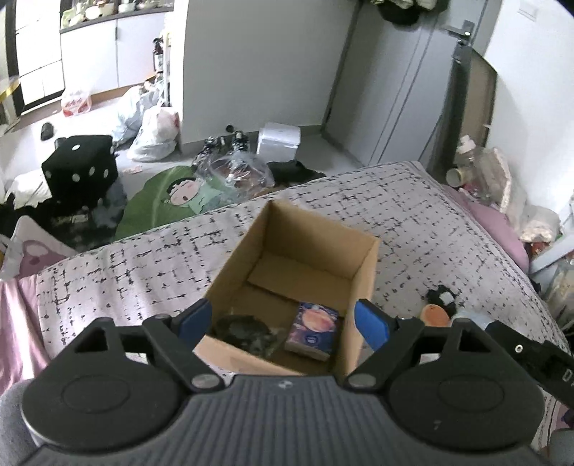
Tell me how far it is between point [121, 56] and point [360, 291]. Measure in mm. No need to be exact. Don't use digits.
two thousand four hundred thirty-two millimetres

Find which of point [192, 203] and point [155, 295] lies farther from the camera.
point [192, 203]

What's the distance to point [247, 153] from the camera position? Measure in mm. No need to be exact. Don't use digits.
one thousand one hundred forty-four millimetres

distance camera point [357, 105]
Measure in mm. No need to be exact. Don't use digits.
one thousand three hundred seventy-eight millimetres

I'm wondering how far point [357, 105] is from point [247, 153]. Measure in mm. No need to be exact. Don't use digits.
seven hundred fifty-four millimetres

